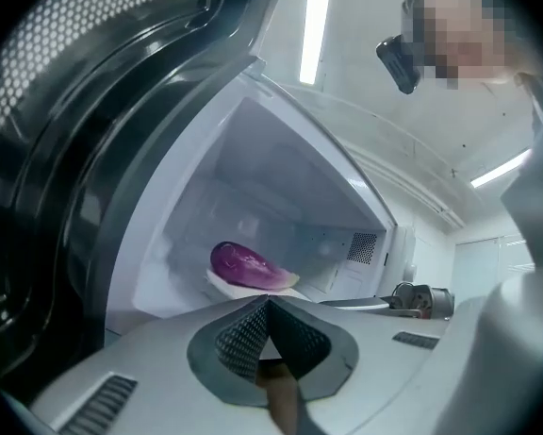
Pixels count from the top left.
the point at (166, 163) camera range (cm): 6.5
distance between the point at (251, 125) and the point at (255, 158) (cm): 6.0
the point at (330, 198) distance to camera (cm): 20.2
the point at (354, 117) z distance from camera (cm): 192.3
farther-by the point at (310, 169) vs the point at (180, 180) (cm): 7.7
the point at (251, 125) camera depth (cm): 12.2
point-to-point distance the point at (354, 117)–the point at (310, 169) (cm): 275.8
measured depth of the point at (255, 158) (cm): 18.2
